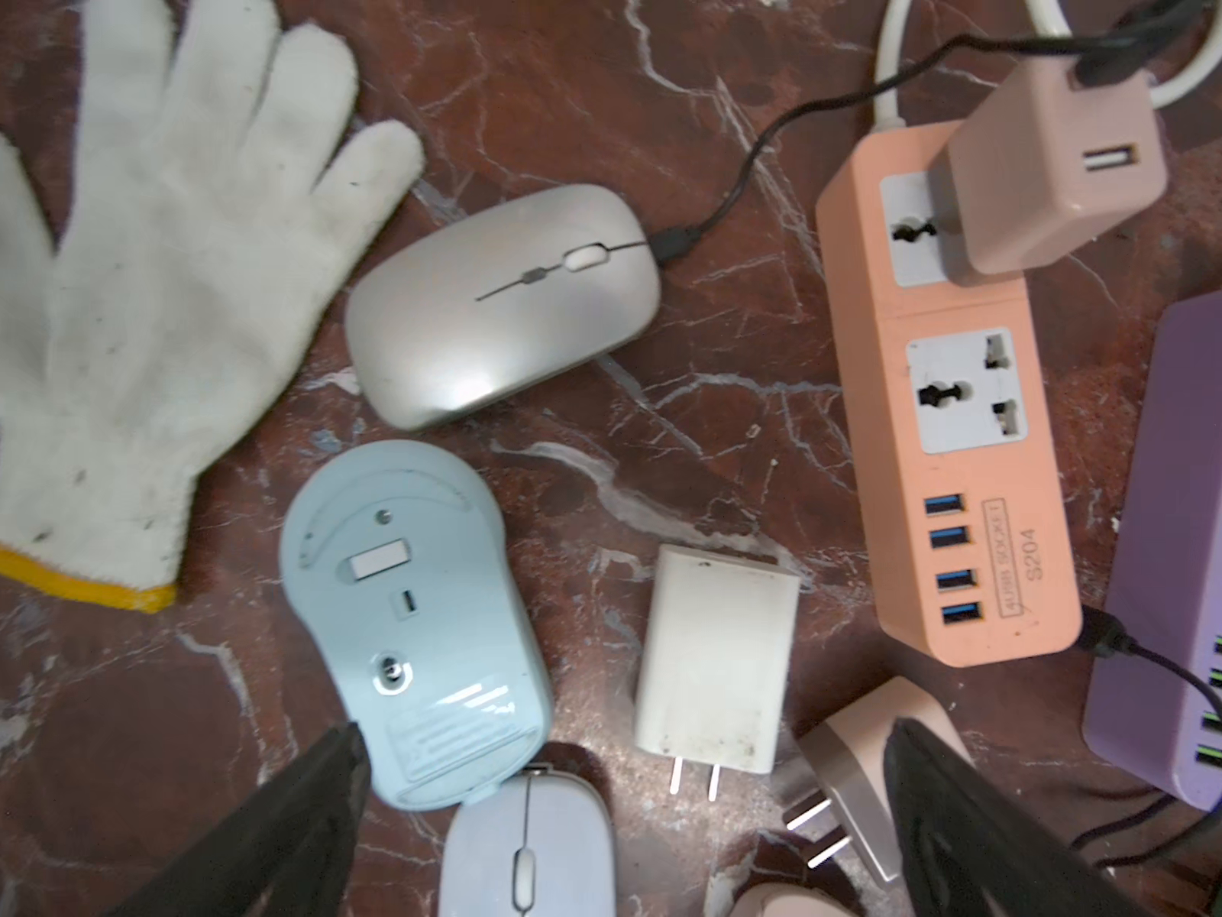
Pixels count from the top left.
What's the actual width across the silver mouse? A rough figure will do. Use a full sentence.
The physical width of the silver mouse comes out to 55 mm.

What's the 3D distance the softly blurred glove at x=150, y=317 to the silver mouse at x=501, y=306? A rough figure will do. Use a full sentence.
The softly blurred glove and the silver mouse are 128 mm apart.

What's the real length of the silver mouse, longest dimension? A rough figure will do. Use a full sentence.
End to end, the silver mouse spans about 107 mm.

